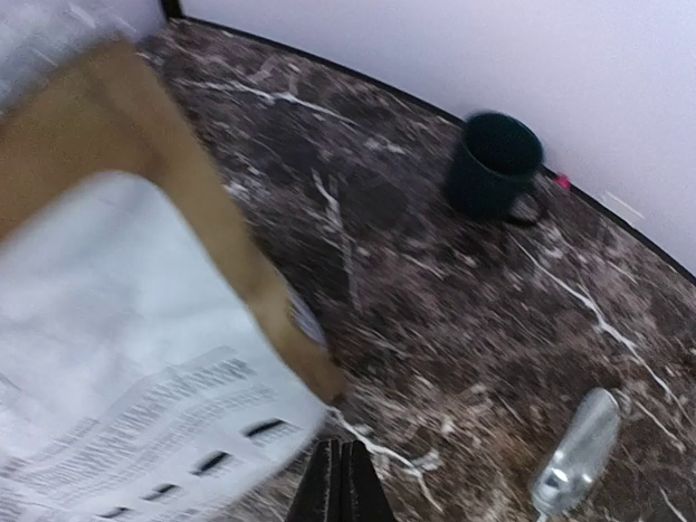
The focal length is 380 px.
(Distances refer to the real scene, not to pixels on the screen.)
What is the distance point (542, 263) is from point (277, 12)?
51.8 cm

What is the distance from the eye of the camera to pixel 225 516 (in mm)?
263

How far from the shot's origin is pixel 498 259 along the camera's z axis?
37.9 centimetres

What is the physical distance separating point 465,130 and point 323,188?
0.16 m

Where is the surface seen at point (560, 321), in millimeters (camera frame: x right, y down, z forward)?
(219, 62, 352)

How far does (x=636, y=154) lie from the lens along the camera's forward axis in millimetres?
358

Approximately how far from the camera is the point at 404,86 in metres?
0.50

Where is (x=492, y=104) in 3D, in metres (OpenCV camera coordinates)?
(0.186, -0.201, 0.443)

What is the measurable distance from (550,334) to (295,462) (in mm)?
271

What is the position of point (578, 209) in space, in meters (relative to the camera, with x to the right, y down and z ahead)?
(0.285, -0.064, 0.414)

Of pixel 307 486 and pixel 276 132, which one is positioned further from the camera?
pixel 276 132

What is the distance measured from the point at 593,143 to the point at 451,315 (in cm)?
28.4

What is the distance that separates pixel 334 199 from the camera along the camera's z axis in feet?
1.32

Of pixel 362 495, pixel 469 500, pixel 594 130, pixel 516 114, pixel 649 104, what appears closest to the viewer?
pixel 362 495

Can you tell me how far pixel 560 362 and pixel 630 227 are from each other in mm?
246

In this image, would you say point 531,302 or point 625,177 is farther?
point 625,177

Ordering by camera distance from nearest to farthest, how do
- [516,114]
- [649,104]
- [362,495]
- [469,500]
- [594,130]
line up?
[362,495], [469,500], [649,104], [594,130], [516,114]

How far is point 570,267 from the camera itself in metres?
0.38

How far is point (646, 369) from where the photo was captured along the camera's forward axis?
329 millimetres

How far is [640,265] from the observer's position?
0.39 meters

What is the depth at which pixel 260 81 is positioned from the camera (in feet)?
1.59

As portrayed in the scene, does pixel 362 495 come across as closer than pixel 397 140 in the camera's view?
Yes

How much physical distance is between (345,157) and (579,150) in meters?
0.30
